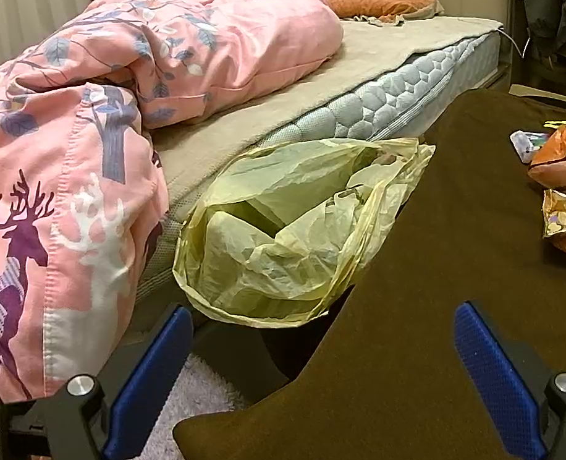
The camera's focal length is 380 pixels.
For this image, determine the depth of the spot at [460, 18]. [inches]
about 44.6 inches

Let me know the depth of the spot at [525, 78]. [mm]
about 1327 millimeters

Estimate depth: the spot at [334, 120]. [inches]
about 21.5 inches

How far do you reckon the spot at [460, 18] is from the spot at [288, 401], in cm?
about 143.8 centimeters

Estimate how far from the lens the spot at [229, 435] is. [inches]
about 7.7 inches

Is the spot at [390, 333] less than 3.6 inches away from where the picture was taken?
no

